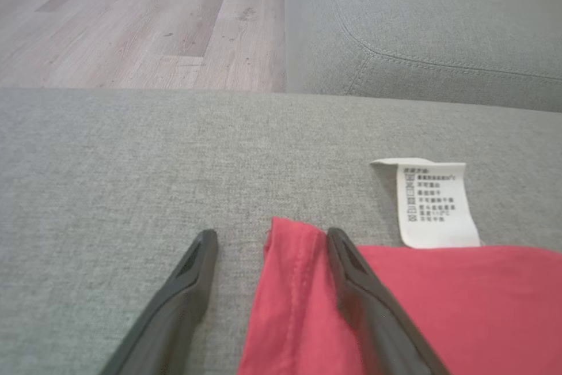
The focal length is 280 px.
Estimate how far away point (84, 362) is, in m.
0.076
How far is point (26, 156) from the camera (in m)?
0.125
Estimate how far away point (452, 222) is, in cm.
11.1
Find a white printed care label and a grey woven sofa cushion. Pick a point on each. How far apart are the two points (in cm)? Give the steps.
White printed care label: at (434, 204), depth ≈ 11.3 cm
Grey woven sofa cushion: at (45, 185), depth ≈ 11.5 cm
Gap across the image ≈ 16.0 cm
Depth gap = 11.5 - 11.3 = 0.2 cm
Total distance = sqrt(gap across the image^2 + depth gap^2) = sqrt(16.0^2 + 0.2^2) = 16.0 cm
